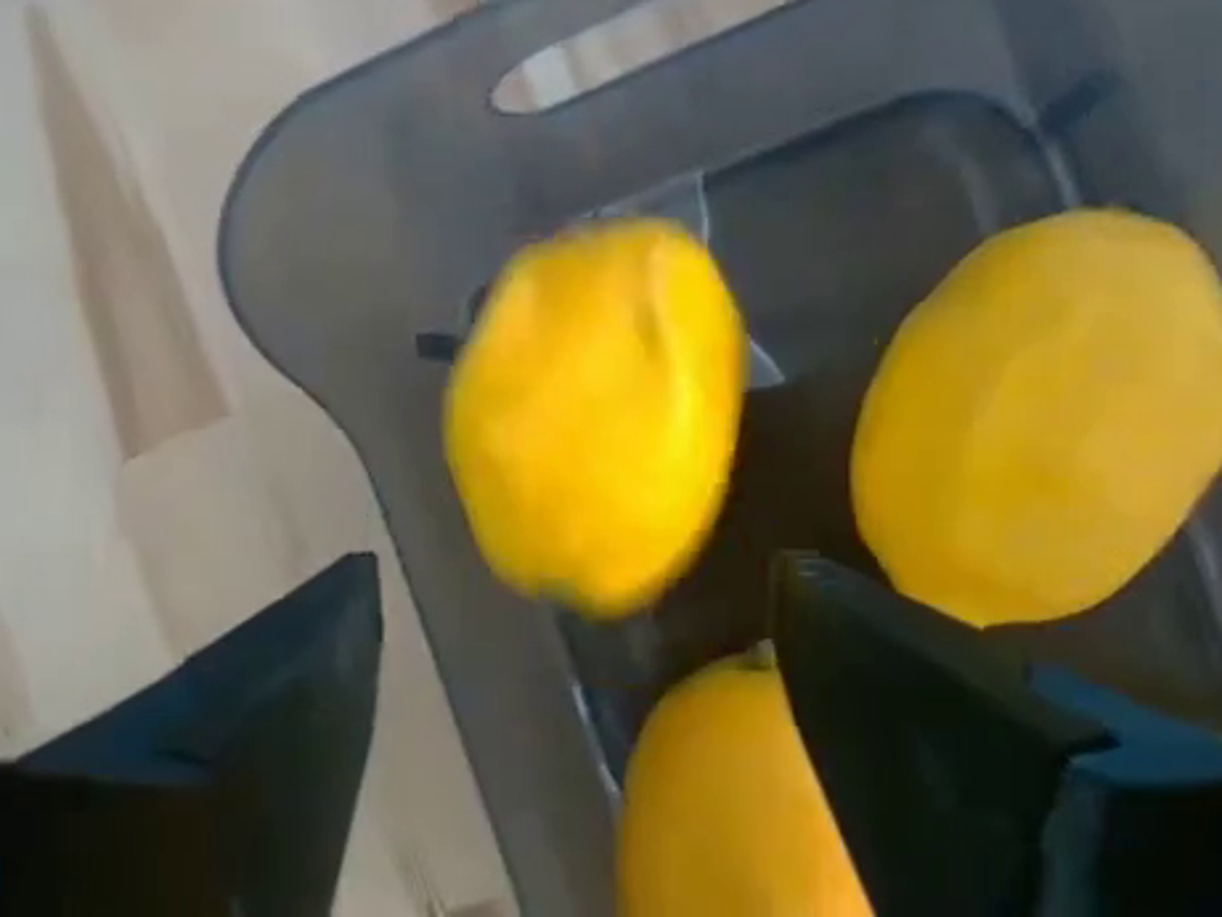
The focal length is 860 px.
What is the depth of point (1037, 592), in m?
0.127
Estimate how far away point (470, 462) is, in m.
0.132
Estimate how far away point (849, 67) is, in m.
0.169
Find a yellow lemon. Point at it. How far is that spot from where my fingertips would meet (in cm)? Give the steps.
Where the fingertips would meet: pixel (593, 588), depth ≈ 10.9 cm
Yellow lemon: pixel (1045, 428), depth ≈ 12.2 cm
Ahead = object depth - fingertip depth = 12.2 - 10.9 = 1.3 cm
Right of the fingertips ≈ 6.6 cm
Down from the fingertips ≈ -2.0 cm
Distance = √(ahead² + right² + down²) = √(1.3² + 6.6² + (-2.0)²) = 7.0 cm
